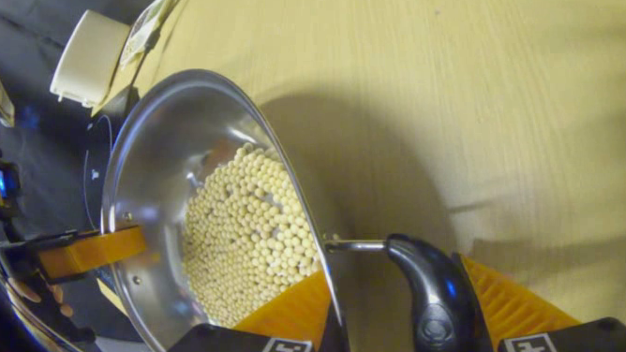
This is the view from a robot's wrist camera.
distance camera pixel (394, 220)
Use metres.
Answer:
0.186
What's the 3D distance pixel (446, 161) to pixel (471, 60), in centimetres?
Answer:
7.9
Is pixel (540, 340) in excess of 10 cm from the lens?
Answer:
nope
